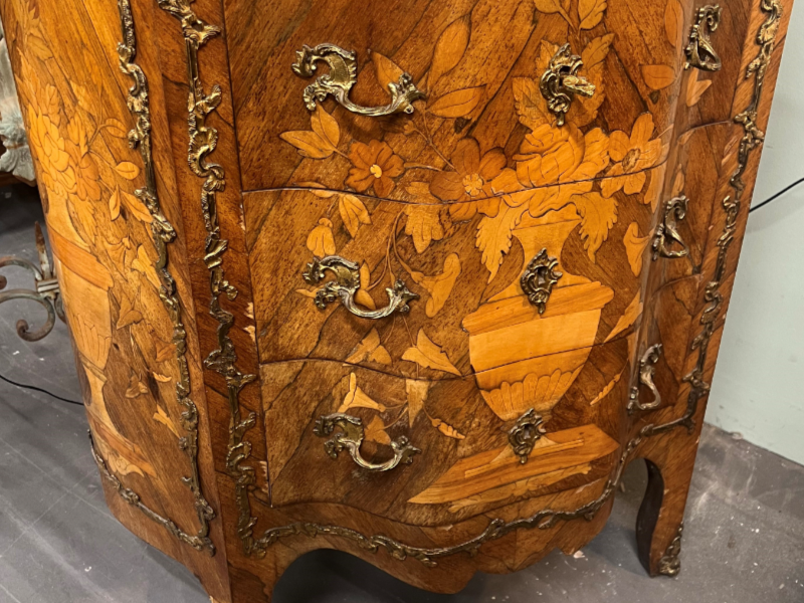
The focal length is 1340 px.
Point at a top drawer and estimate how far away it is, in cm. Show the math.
Position in the image: (446, 71)
Opposite edges: (233, 87), (683, 51)
Size in the image = √((683 - 233)² + (87 - 51)²) = 451 px
Real size ≈ 44.1 cm
Distance from the camera = focal length · real size / size in the image = 1340 · 44.1 / 451 = 131.0 cm
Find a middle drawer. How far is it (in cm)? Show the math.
Position in the image: (449, 277)
Opposite edges: (253, 286), (648, 262)
Size in the image = √((648 - 253)² + (286 - 262)²) = 396 px
Real size ≈ 41.8 cm
Distance from the camera = focal length · real size / size in the image = 1340 · 41.8 / 396 = 141.4 cm
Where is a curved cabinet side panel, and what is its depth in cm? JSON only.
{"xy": [101, 193], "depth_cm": 143.3}
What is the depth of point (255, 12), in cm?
127.1
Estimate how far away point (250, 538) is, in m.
1.580
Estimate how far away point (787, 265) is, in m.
2.029
